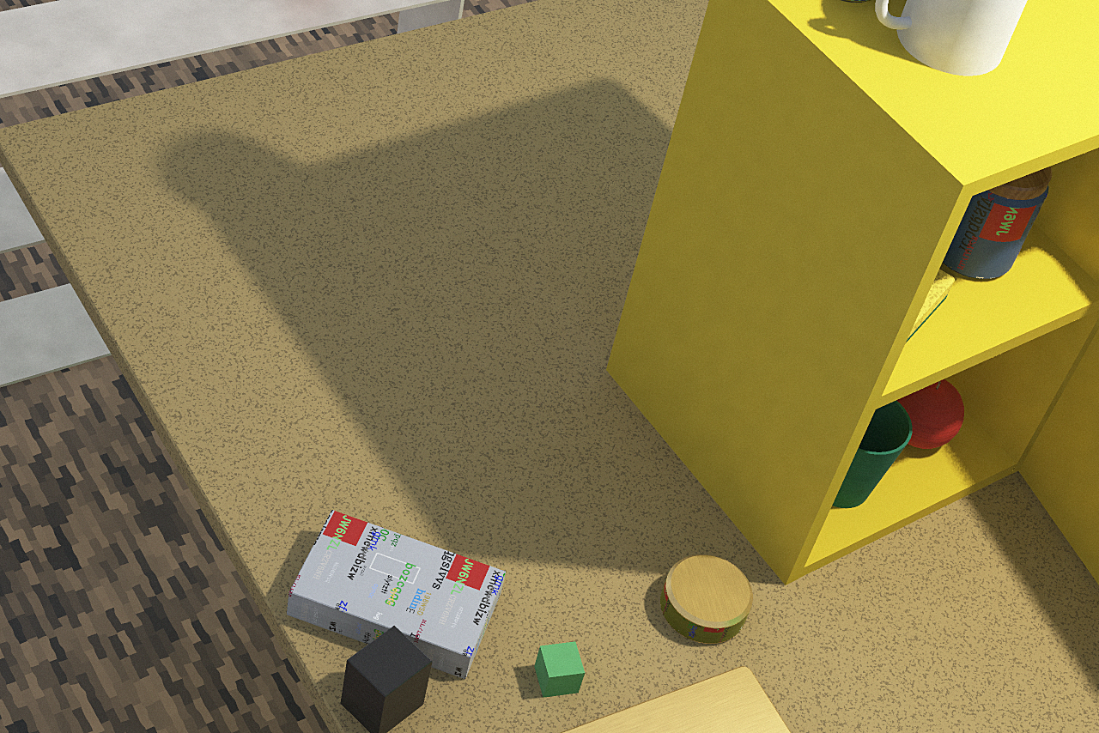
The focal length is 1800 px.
<question>Need depth of the can seen at x=706, y=598 from the camera. Report lengths in meters. Answer in a sentence.</question>
<answer>The can seen at x=706, y=598 sits about 1.71 m away.</answer>
<question>Depth to the block seen at x=385, y=681, please. Report lengths in meters. Tell me briefly.</question>
<answer>Looks like 1.55 m.</answer>
<question>The cube seen at x=559, y=669 is how far from the camera? Report lengths in meters. Answer in a sentence.</question>
<answer>The cube seen at x=559, y=669 sits about 1.63 m away.</answer>
<question>Is pixel x=177, y=632 farther from the camera than the box seen at x=396, y=590, or is it the other way around? Answer in a sentence.</question>
<answer>Pixel x=177, y=632 is the more distant one.</answer>
